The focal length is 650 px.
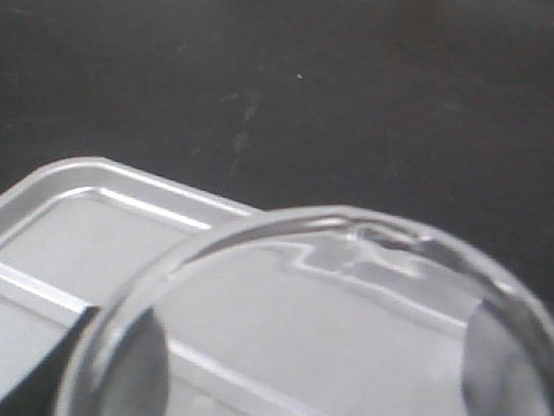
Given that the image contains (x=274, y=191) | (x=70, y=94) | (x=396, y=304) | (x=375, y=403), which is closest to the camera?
(x=375, y=403)

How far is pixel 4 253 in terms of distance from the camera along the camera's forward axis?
0.201 meters

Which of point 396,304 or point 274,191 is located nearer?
point 396,304

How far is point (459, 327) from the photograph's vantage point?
0.191m

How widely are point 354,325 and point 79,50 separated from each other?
20.8 cm

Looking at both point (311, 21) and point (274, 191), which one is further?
point (311, 21)

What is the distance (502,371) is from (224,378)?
0.101 meters

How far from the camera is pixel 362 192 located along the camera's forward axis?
0.222m

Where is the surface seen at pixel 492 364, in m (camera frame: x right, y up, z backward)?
(0.035, -0.025, -0.105)

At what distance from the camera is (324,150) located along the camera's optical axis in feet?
0.799

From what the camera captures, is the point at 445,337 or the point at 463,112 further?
the point at 463,112

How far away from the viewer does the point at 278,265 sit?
119mm

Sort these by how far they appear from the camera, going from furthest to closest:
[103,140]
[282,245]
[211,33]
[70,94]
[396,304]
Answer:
[211,33] > [70,94] > [103,140] > [396,304] > [282,245]

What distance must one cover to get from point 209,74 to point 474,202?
5.47 inches

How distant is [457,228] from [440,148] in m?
0.046

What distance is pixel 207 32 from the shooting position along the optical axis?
33.1 cm

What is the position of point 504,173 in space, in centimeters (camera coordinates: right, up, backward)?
(8.1, 1.2, -22.7)

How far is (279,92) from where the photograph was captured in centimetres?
27.9

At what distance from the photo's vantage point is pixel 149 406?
107 mm

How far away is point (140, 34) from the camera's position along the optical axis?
332 mm

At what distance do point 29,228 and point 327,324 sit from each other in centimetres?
9.7

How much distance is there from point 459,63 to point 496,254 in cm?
12.5

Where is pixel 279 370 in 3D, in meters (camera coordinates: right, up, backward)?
(0.001, -0.046, -0.185)
